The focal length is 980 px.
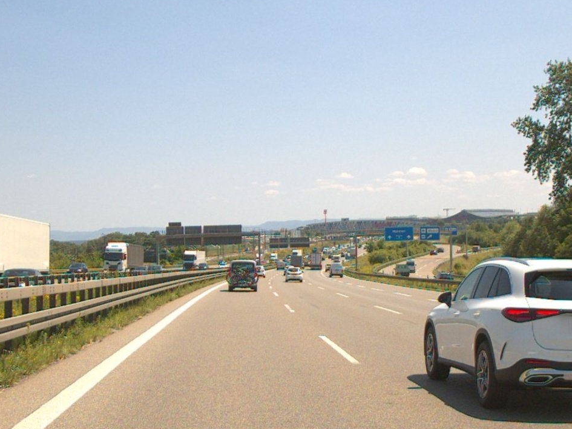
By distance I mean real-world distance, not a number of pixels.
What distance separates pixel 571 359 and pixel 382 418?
2.02 m

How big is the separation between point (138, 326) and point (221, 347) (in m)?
6.42

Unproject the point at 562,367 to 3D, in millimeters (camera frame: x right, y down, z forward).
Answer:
(2530, 1340, 9022)

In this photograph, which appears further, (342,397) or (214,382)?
(214,382)

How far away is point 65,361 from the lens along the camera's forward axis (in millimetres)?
15435

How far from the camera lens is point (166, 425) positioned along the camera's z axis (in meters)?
9.28

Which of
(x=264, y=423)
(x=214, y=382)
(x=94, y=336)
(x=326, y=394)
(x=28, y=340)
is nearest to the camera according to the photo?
(x=264, y=423)

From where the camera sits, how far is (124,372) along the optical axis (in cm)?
1391

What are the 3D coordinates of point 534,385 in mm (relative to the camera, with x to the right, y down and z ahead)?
(2367, 1559, 9377)

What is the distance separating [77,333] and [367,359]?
6238 mm

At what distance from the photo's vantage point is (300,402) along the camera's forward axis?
11141 millimetres

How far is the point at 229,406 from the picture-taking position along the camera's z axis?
34.9ft

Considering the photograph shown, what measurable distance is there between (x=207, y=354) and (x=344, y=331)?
6931 mm

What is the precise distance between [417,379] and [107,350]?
6341 millimetres

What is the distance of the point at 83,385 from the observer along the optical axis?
12.3 m

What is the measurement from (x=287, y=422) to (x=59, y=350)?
7.35 metres

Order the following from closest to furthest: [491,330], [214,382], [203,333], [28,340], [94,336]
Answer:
[491,330]
[214,382]
[28,340]
[94,336]
[203,333]

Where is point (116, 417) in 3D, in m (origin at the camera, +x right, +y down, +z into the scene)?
(-1.73, 1.97, 9.83)

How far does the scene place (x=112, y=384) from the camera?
12496 millimetres

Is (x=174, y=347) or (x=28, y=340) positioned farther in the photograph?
(x=174, y=347)

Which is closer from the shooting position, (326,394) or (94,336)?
(326,394)

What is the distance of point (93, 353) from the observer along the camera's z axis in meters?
16.7

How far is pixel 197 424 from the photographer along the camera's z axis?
9416 millimetres
